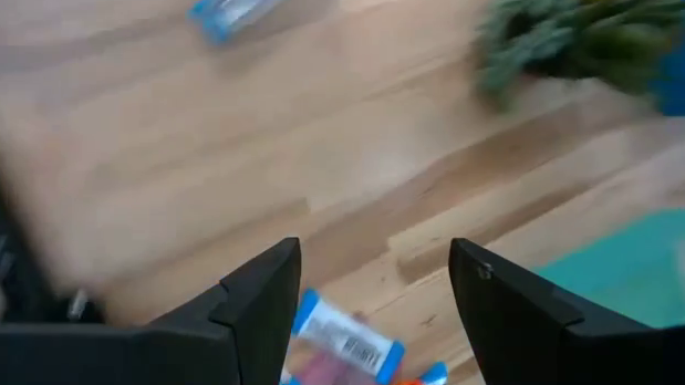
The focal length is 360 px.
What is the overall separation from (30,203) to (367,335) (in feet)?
0.81

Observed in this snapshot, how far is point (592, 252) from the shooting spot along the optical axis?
0.35m

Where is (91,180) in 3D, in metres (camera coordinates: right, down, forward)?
(-0.164, -0.008, 0.234)

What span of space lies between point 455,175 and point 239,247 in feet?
0.61

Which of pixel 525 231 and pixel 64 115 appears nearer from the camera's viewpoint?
pixel 64 115

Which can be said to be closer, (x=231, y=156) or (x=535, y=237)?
(x=231, y=156)

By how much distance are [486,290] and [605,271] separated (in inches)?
14.34

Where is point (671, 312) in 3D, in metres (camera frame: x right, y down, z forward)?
(0.358, 0.131, 0.382)

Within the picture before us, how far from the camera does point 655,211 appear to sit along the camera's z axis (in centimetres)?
37.3

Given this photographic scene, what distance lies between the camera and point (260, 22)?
259mm

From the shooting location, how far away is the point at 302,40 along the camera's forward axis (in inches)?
10.60

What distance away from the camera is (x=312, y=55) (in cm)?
27.2

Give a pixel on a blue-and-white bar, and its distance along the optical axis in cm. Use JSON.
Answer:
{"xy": [346, 340], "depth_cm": 27.4}

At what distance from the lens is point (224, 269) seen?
259 millimetres

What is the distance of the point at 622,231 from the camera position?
1.184 feet

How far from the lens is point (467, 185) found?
1.021 feet

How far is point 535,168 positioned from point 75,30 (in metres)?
0.37

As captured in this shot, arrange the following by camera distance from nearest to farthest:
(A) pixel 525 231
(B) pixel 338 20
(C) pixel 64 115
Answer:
(C) pixel 64 115, (B) pixel 338 20, (A) pixel 525 231
